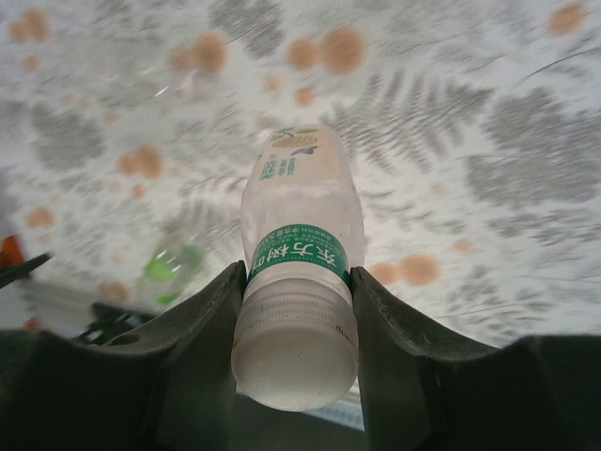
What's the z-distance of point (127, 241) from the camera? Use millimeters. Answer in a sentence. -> In this image, the depth of point (127, 241) is roughly 571 mm.
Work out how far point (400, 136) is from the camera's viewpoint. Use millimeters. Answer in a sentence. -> The z-distance from the camera to point (400, 136) is 356 mm.
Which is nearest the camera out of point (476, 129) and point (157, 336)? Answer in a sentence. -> Between point (476, 129) and point (157, 336), the one closer to the camera is point (157, 336).
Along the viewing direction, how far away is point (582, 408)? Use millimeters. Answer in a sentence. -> In camera coordinates, point (582, 408) has a depth of 31 mm.
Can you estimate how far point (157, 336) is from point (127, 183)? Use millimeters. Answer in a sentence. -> A straight line from point (127, 183) to point (157, 336) would be 503 mm long.
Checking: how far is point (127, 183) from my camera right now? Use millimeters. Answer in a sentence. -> In this image, the depth of point (127, 183) is roughly 521 mm.
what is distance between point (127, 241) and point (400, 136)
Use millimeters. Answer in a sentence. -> Between point (127, 241) and point (400, 136), the distance is 439 mm.
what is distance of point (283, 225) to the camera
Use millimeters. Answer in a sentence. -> The distance from the camera to point (283, 225) is 155 mm.
